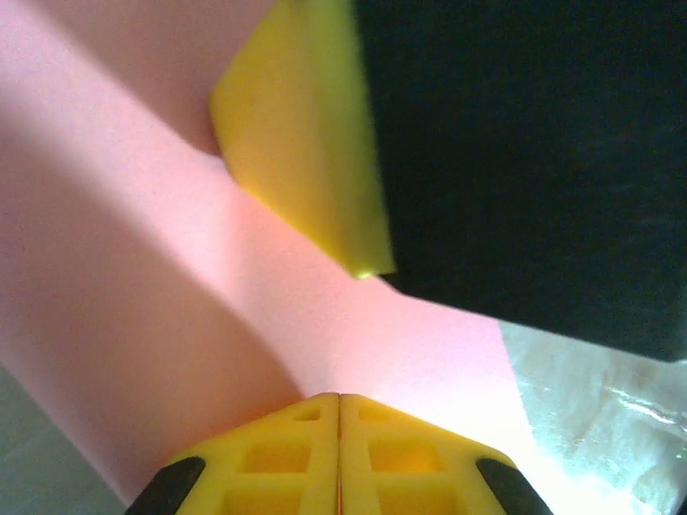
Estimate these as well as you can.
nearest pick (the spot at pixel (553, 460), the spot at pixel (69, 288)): spot at pixel (69, 288)
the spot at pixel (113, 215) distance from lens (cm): 6.5
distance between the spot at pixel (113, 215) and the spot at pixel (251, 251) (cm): 2.4
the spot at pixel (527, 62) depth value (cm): 3.5
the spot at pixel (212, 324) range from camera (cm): 7.7
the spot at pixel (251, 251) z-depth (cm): 7.9
